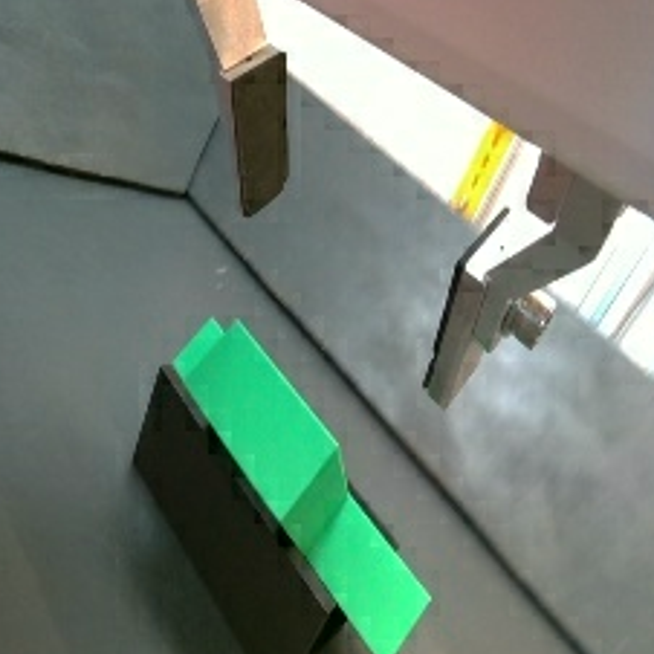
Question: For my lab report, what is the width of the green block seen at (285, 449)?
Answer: 1.1 inches

